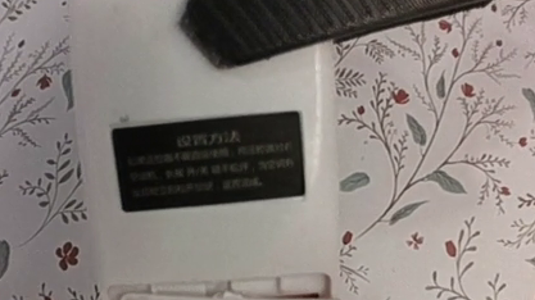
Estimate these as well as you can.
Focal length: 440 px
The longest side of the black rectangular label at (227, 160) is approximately 0.036m.
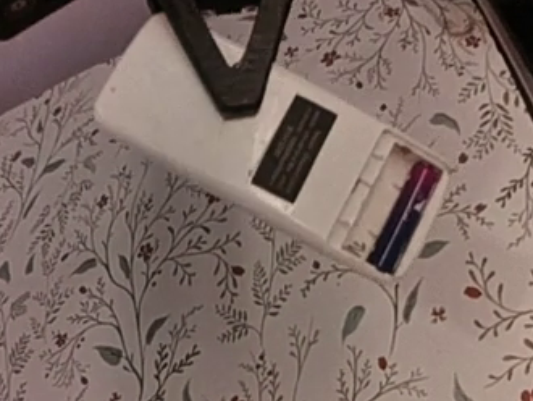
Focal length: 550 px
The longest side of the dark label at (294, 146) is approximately 0.036m.
